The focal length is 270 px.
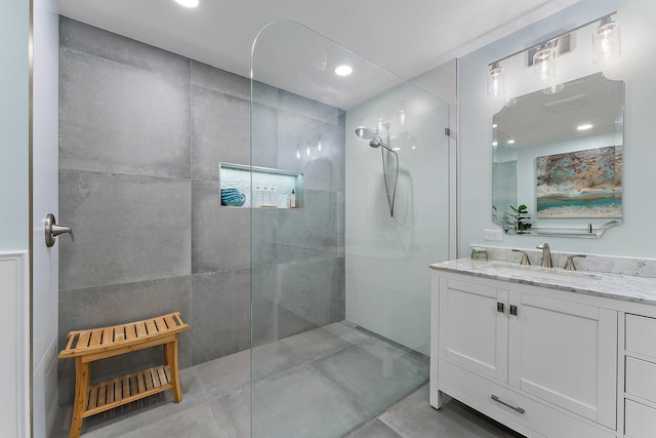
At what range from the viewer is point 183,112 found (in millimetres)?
2145

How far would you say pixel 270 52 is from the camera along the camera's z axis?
4.51 ft

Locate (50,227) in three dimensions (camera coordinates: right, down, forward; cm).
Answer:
(-150, 4, 146)

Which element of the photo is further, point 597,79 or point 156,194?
point 156,194

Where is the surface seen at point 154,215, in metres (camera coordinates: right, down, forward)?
(-1.32, -0.02, 2.03)

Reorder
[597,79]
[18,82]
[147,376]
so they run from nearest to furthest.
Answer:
1. [18,82]
2. [597,79]
3. [147,376]

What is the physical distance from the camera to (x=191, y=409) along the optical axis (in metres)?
1.73

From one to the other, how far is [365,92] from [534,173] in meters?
1.25

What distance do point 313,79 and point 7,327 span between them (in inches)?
69.9

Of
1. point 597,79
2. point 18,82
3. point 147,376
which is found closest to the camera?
point 18,82

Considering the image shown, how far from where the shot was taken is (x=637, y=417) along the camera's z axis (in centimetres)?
106

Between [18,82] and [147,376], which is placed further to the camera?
[147,376]

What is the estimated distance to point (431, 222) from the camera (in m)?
2.18

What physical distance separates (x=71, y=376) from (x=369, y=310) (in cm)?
201

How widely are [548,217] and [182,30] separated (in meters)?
2.75

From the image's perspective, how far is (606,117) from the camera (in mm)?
1526

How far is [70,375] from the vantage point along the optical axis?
5.72 feet

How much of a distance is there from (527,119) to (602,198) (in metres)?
0.66

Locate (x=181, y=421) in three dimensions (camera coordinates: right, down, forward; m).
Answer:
(-0.89, 1.23, 1.63)

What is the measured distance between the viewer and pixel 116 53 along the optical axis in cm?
188

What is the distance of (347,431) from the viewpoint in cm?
153

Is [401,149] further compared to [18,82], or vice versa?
[401,149]

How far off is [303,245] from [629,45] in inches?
82.0
